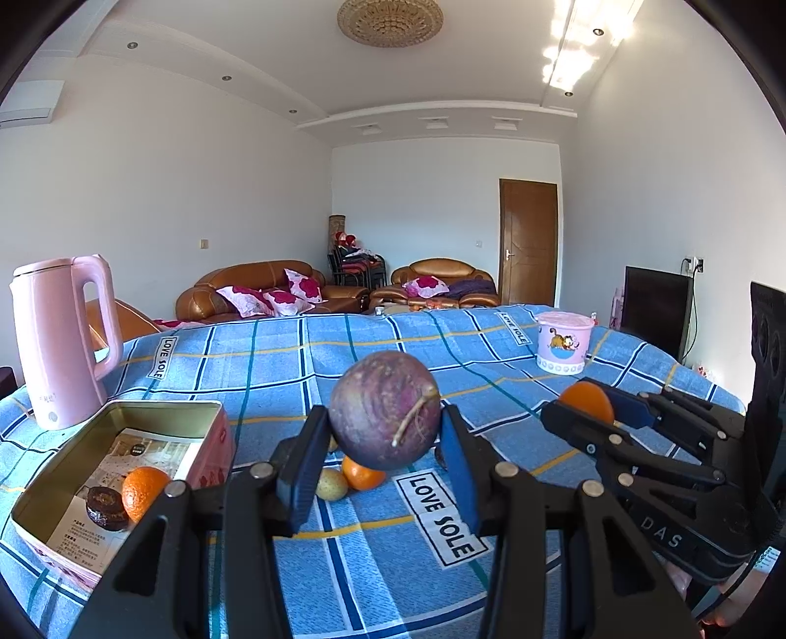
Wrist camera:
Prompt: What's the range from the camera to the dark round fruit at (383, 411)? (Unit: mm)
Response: 101 mm.

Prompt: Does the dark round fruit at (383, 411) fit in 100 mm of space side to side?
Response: Yes.

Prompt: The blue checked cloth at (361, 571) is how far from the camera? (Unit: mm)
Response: 136 mm.

